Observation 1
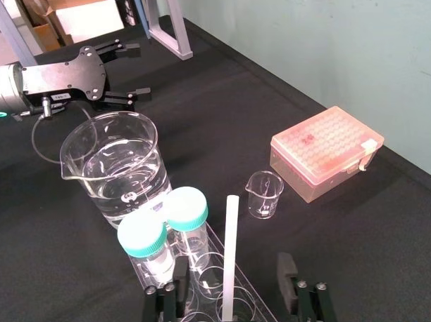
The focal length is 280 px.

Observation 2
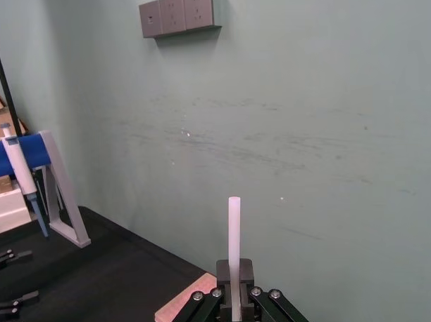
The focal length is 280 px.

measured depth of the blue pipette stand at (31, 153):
591 mm
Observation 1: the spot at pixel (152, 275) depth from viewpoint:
236 mm
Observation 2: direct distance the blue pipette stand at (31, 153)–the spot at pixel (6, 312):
336 mm
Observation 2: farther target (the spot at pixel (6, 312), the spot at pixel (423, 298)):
the spot at pixel (423, 298)
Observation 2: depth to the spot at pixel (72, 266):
592 mm
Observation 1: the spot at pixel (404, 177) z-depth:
364 mm
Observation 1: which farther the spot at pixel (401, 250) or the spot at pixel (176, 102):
the spot at pixel (176, 102)
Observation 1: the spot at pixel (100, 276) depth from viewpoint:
300 mm
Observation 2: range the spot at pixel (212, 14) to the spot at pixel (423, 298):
790 mm
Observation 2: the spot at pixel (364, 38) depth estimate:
518 mm
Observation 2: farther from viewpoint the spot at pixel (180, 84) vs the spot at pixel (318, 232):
the spot at pixel (180, 84)
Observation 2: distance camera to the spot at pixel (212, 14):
670 mm
